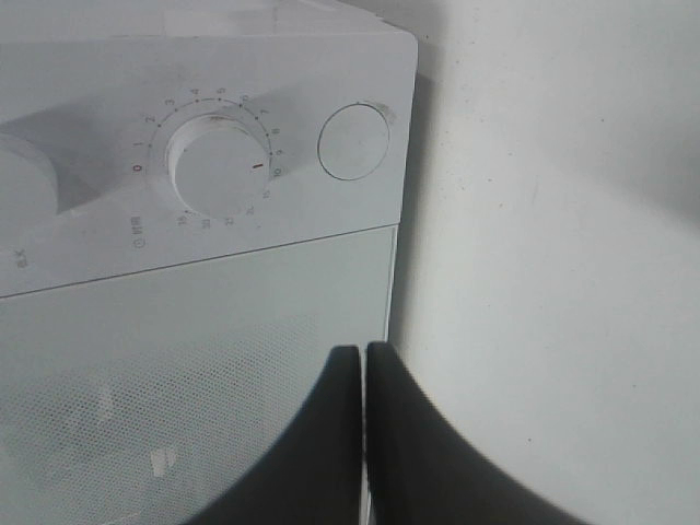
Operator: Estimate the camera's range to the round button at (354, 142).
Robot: 10 inches
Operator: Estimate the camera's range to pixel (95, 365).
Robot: 10 inches
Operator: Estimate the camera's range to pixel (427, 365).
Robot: 11 inches
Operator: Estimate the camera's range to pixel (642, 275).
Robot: 7 inches
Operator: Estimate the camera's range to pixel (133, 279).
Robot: 9 inches
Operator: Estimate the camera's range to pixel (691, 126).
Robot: 6 inches
